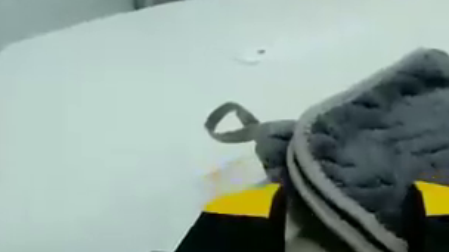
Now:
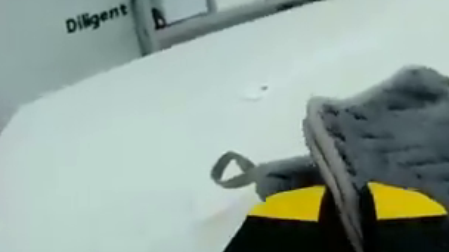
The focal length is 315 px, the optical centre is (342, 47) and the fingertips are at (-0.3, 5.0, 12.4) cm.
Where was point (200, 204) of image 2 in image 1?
[192, 160]
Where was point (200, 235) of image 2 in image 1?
[191, 192]
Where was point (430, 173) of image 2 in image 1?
[444, 159]
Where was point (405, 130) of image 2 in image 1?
[417, 118]
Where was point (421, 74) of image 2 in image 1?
[434, 58]
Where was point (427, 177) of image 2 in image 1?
[441, 164]
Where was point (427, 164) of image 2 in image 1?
[441, 150]
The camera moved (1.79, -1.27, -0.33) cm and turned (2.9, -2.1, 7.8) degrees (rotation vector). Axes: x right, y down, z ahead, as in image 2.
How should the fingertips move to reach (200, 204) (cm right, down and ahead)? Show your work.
Match in image 1: (192, 160)
Lens distortion: too large to triangulate
Estimated depth: about 18.5 cm
Right of the camera: about -10.0 cm
Down from the camera: about 11.1 cm
Offset = (right, down, depth) - fingertips = (-10.0, 11.1, 18.5) - (-0.3, 5.0, 12.4) = (-9.7, 6.1, 6.1) cm
Between the fingers? no
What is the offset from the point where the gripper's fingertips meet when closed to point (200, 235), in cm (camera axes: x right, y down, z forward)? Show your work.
Match in image 1: (191, 192)
Lens distortion: too large to triangulate
Estimated depth: about 15.5 cm
Right of the camera: about -8.9 cm
Down from the camera: about 11.7 cm
Offset = (right, down, depth) - fingertips = (-8.9, 11.7, 15.5) - (-0.3, 5.0, 12.4) = (-8.6, 6.7, 3.1) cm
Between the fingers? no
